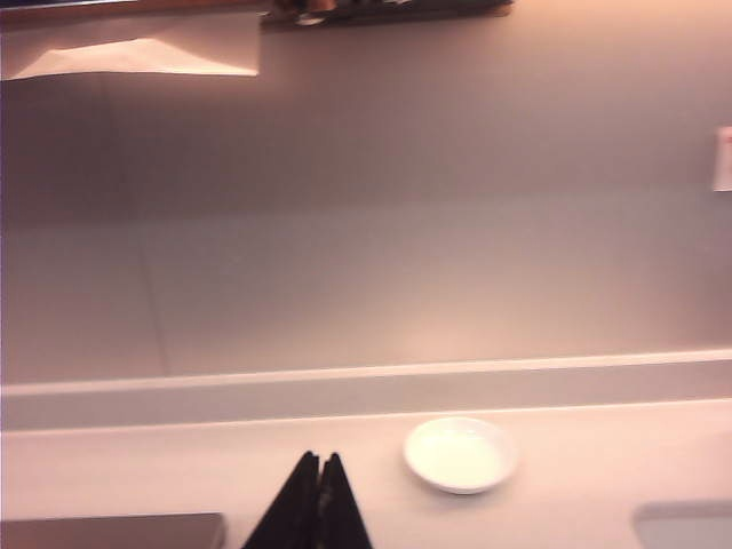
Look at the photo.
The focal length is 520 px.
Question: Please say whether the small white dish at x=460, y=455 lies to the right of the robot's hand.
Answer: Yes

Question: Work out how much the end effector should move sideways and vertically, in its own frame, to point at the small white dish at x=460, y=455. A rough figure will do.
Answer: Right 0.09m, then down 0.33m

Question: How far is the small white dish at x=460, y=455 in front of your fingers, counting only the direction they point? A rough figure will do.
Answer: 0.27m

